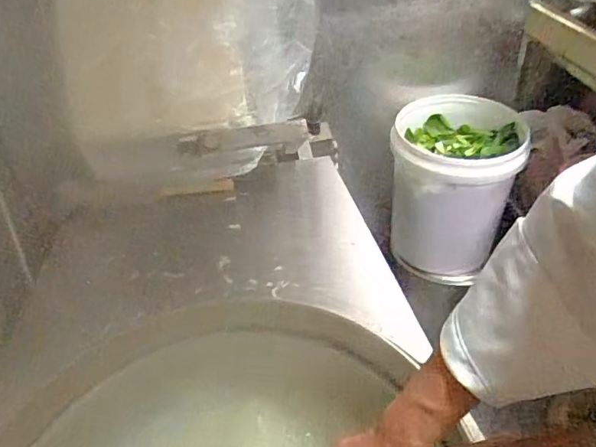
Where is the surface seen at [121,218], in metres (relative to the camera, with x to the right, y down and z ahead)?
(-0.323, -0.009, 0.923)

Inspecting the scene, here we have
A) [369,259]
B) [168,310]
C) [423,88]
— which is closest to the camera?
[168,310]

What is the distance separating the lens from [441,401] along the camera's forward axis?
363mm

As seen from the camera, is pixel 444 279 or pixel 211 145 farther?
pixel 444 279

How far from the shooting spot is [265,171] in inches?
37.25

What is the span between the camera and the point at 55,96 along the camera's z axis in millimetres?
781

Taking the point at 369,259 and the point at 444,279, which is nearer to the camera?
the point at 369,259

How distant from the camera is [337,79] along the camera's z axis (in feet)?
3.98

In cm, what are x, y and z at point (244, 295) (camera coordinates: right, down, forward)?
(-7.1, 9.6, 67.1)

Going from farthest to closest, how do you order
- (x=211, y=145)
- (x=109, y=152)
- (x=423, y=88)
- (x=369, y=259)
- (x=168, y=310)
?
(x=423, y=88) → (x=109, y=152) → (x=369, y=259) → (x=168, y=310) → (x=211, y=145)

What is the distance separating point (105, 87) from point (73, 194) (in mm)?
212

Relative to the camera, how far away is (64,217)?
88.8cm

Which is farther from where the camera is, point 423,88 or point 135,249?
point 423,88

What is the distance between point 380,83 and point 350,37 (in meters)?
0.14

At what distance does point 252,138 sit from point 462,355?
30.6 centimetres

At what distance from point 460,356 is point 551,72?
1043 mm

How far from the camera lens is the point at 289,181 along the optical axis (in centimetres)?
93.1

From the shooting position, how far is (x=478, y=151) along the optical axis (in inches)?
48.21

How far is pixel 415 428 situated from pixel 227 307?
33.8cm

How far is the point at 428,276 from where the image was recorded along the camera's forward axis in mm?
1371

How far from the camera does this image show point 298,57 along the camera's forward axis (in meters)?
0.61

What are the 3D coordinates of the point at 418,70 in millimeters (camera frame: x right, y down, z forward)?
(305, -387, 1283)

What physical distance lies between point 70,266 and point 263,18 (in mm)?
573
